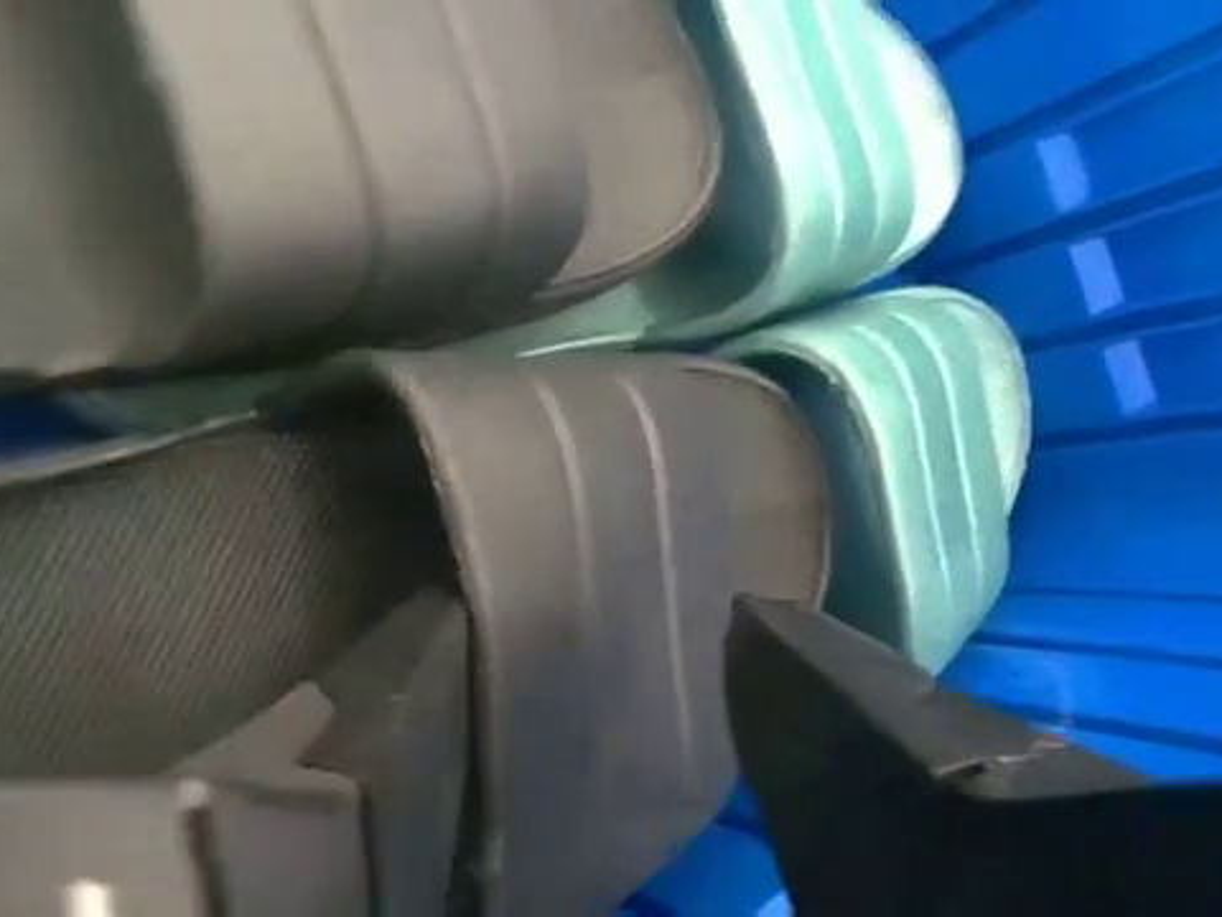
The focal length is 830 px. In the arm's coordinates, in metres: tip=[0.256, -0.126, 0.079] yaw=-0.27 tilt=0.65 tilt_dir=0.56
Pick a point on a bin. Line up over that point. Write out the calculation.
Bin: pixel (1134, 233)
Where the gripper would land: (581, 601)
Offset right in the image ~ 0.193 m
Offset up in the image ~ 0.095 m
Image right, in the arm's axes = (cos(yaw), sin(yaw)) = (cos(-0.27), sin(-0.27)) = (0.964, -0.267)
Image up, in the arm's axes = (-sin(yaw), cos(yaw)) = (0.267, 0.964)
Move = offset right * image right + offset up * image up = 0.193 * (0.964, -0.267) + 0.095 * (0.267, 0.964) = (0.211, 0.040) m
Goal = tip + move = (0.256, -0.126) + (0.211, 0.040) = (0.467, -0.086) m
Length of the move = sqrt(0.211**2 + 0.040**2) = 0.215 m
Lined up before moving (within 0.02 m)? 0.215 >= 0.02, so no
